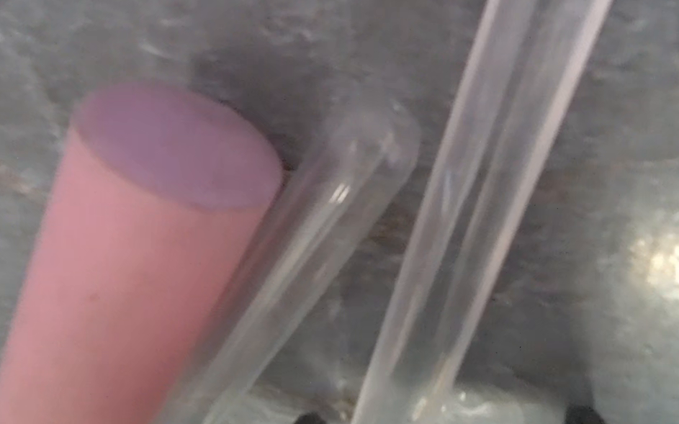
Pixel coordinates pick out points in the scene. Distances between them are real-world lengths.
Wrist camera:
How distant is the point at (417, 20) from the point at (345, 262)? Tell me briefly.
Roughly 1.6 inches.
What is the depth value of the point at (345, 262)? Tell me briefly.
Maybe 3.4 inches.
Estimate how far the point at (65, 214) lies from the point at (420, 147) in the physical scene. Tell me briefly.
My estimate is 1.8 inches.
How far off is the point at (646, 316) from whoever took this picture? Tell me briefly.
It's about 2.9 inches away.
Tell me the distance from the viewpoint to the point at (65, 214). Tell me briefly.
The camera is 2.7 inches from the point at (65, 214).
